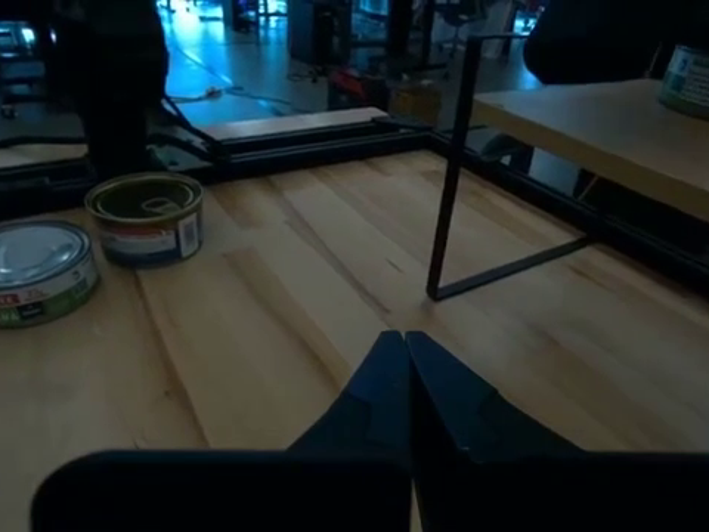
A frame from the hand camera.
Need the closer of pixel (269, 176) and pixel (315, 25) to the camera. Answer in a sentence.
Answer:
Between pixel (269, 176) and pixel (315, 25), the one that comes first in depth is pixel (269, 176).
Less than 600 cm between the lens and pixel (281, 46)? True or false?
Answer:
true
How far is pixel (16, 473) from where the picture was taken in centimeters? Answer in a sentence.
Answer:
Judging by eye, pixel (16, 473) is 22 cm from the camera.
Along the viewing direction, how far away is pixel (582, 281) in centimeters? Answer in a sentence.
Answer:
Along the camera's viewing axis, pixel (582, 281) is 39 cm out.
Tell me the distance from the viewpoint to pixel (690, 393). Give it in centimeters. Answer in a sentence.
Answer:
The depth at pixel (690, 393) is 29 cm.
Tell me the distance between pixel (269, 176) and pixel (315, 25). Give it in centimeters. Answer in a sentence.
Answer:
The real-world distance between pixel (269, 176) and pixel (315, 25) is approximately 347 cm.
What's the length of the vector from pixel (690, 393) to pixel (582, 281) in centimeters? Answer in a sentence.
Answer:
The distance from pixel (690, 393) to pixel (582, 281) is 12 cm.
